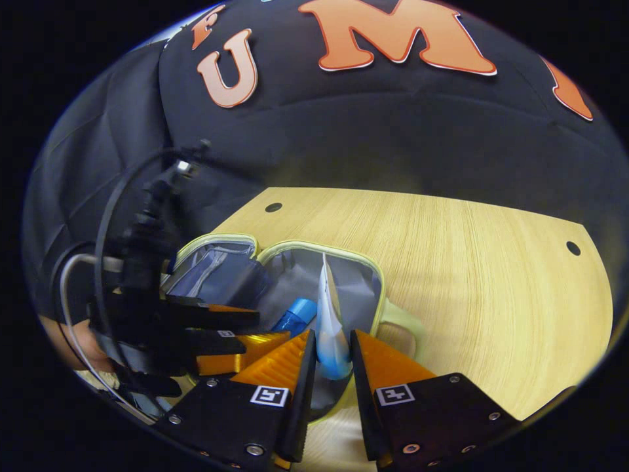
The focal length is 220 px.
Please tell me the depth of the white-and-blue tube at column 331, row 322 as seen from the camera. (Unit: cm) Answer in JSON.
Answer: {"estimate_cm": 11.5}
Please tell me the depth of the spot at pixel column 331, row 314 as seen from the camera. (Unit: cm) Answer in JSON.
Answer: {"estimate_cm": 11.9}
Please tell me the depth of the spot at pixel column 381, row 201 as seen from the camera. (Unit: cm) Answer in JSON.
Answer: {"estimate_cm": 53.6}
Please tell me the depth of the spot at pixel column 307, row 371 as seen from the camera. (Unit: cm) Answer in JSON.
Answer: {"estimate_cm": 8.6}
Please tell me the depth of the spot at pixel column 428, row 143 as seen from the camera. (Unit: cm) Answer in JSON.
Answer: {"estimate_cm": 36.9}
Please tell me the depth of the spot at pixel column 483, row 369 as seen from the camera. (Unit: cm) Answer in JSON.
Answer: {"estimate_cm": 15.4}
